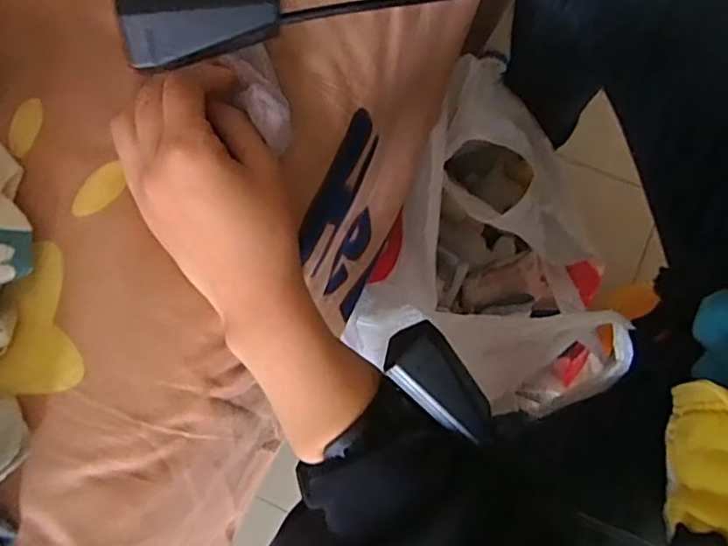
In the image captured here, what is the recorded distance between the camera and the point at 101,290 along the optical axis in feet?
1.04

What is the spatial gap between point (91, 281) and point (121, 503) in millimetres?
120

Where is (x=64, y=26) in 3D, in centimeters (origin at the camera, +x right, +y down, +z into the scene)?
(-16.7, -13.7, 32.8)

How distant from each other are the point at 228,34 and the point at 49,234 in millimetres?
149

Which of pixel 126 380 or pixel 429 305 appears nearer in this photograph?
pixel 126 380

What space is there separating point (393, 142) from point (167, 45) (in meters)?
0.27

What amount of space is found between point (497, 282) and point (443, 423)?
1.211ft

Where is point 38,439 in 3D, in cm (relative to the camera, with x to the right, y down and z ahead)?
(-16.2, 8.3, 29.3)

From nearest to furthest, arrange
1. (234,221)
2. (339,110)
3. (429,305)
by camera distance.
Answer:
(234,221) → (339,110) → (429,305)

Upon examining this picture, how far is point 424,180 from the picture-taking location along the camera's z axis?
53.5 centimetres

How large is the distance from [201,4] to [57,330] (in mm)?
180

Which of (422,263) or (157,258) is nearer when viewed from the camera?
(157,258)

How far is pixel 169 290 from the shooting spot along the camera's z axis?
0.33 metres

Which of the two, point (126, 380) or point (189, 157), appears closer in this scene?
point (189, 157)

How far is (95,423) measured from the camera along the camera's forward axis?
303mm

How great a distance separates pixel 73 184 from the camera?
32.3cm

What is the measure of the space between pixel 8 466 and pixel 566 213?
522 millimetres

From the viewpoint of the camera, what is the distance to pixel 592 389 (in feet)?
1.51

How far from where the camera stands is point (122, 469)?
1.022 ft

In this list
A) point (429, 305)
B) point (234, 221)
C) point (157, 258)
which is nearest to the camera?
point (234, 221)

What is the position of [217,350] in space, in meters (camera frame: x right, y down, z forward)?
(-0.084, 0.045, 0.339)

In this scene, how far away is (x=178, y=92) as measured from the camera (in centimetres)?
29.6

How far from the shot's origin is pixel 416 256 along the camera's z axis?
54.1cm
